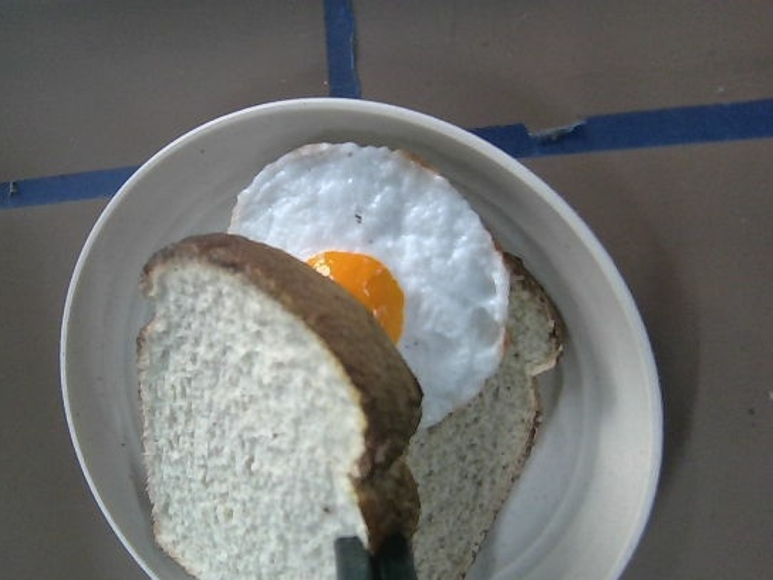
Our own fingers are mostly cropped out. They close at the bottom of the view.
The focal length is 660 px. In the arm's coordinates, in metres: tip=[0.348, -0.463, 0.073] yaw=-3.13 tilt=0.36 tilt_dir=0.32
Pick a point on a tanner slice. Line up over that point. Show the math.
Tanner slice: pixel (489, 455)
Spot straight below the gripper: (420, 480)
Gap right in the picture ≈ 0.021 m
Gap up in the picture ≈ 0.011 m
Picture right, in the arm's axes = (cos(yaw), sin(yaw)) = (cos(-3.13), sin(-3.13)) = (-1.000, -0.012)
Picture up, in the arm's axes = (-sin(yaw), cos(yaw)) = (0.012, -1.000)
Move = gap right × picture right + gap up × picture up = 0.021 × (-1.000, -0.012) + 0.011 × (0.012, -1.000) = (-0.021, -0.011) m
Goal = tip + move = (0.348, -0.463) + (-0.021, -0.011) = (0.327, -0.474) m
Length of the move = √((-0.021)² + (-0.011)²) = 0.024 m
Lined up already (within 0.02 m)? 0.024 ≥ 0.02, so no
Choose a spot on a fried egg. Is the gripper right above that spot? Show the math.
Fried egg: pixel (390, 277)
Spot straight below the gripper: (420, 480)
Gap right in the picture ≈ -0.006 m
Gap up in the picture ≈ 0.067 m
Picture right, in the arm's axes = (cos(yaw), sin(yaw)) = (cos(-3.13), sin(-3.13)) = (-1.000, -0.012)
Picture up, in the arm's axes = (-sin(yaw), cos(yaw)) = (0.012, -1.000)
Move = gap right × picture right + gap up × picture up = -0.006 × (-1.000, -0.012) + 0.067 × (0.012, -1.000) = (0.007, -0.067) m
Goal = tip + move = (0.348, -0.463) + (0.007, -0.067) = (0.355, -0.530) m
Length of the move = √(0.007² + (-0.067)²) = 0.067 m
Lined up (within 0.02 m)? 0.067 ≥ 0.02, so no
